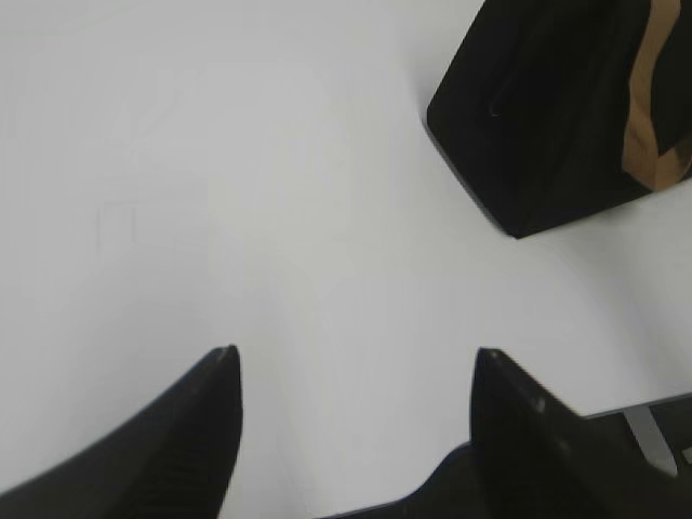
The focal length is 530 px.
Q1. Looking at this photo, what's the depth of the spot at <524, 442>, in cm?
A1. Approx. 8.9 cm

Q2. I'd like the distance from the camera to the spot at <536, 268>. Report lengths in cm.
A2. Approx. 39.6 cm

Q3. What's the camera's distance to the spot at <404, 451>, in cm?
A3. Approx. 31.0 cm

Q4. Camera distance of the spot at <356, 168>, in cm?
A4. Approx. 43.6 cm

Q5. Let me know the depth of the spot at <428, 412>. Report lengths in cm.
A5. Approx. 32.4 cm

